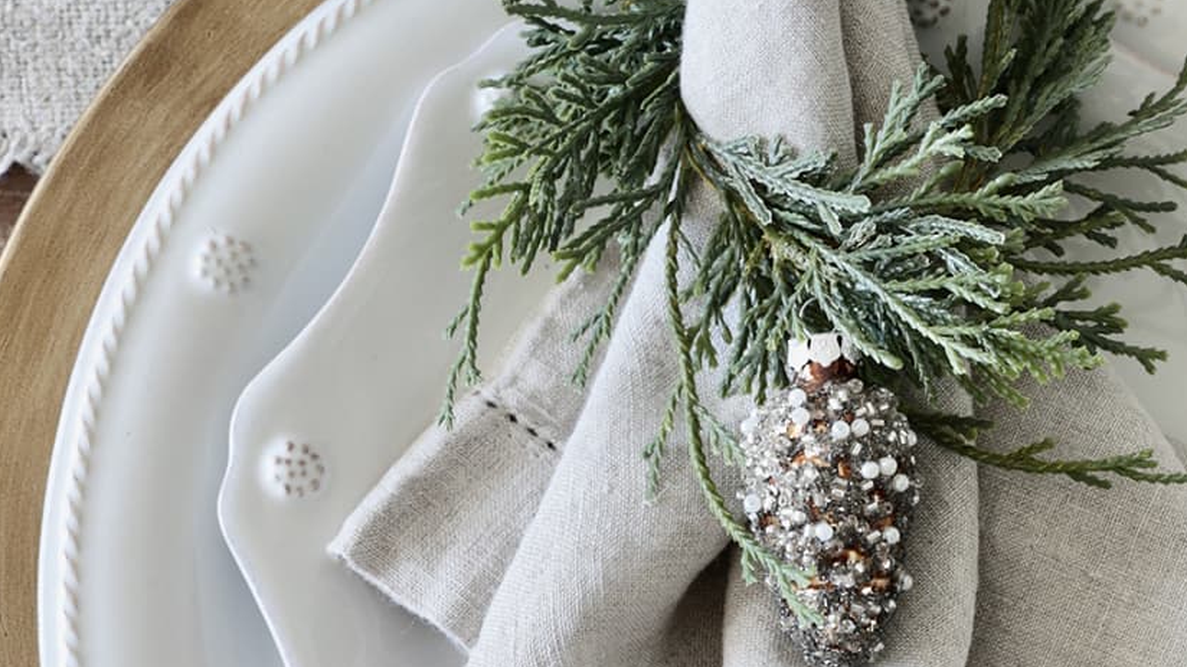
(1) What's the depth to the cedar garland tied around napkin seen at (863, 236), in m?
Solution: 0.445 m
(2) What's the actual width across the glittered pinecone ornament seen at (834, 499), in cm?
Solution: 2.9 cm
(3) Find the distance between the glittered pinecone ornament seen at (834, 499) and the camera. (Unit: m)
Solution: 0.438 m
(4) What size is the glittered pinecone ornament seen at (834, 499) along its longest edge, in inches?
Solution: 2.2 in
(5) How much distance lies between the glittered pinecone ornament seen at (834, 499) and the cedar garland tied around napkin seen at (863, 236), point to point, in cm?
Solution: 4.4 cm
